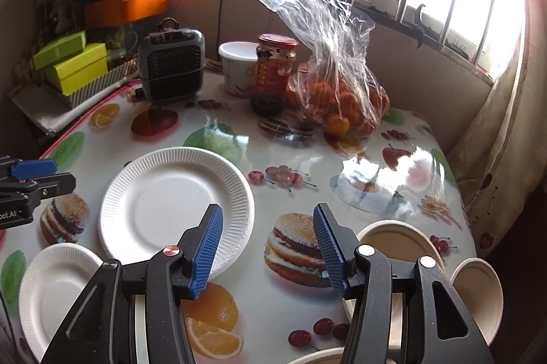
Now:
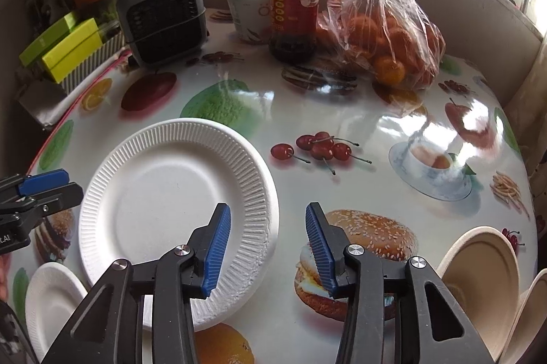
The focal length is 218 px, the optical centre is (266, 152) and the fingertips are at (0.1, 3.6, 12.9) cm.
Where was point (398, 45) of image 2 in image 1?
[345, 105]
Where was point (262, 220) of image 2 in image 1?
[244, 216]
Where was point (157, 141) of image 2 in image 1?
[169, 160]
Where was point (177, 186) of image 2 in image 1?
[184, 192]
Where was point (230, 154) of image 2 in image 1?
[223, 174]
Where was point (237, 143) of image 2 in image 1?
[228, 167]
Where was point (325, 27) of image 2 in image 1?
[293, 89]
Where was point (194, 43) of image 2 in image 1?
[192, 89]
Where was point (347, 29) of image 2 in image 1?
[309, 92]
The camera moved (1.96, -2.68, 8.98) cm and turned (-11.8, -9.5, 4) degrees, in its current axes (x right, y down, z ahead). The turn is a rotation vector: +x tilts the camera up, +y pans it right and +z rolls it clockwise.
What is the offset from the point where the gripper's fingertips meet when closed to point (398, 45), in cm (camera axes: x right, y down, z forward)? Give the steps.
Match in image 1: (345, 105)
Lens distortion: too large to triangulate
Depth ≈ 19.8 cm
Right of the camera ≈ 15.6 cm
Down from the camera ≈ -12.7 cm
Offset = (right, down, depth) − fingertips = (15.6, -12.7, 19.8) − (0.1, 3.6, 12.9) = (15.5, -16.3, 6.9) cm
Would closing now pinch that exact spot? no
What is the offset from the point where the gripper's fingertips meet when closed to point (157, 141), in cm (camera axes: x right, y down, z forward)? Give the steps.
Match in image 1: (169, 160)
Lens distortion: small
Corrected for the turn = (169, 160) rotated by (11.8, 9.5, -4) degrees = (208, 121)
Disparity in x = 208 − 157 = 51 px
Pixels from centre = 208 − 266 = -58 px
Depth = (focal length × move right − pixels from centre × move ahead) / disparity = (218 × 1.96 − (-58) × 8.98) / 51 = (427.28 − (-520.84)) / 51 = 948.12 / 51 = 18.6 cm
Right of the camera ≈ -10.2 cm
Down from the camera ≈ -1.1 cm
Offset = (right, down, depth) − fingertips = (-10.2, -1.1, 18.6) − (0.1, 3.6, 12.9) = (-10.3, -4.7, 5.7) cm
Would closing now pinch that exact spot? no
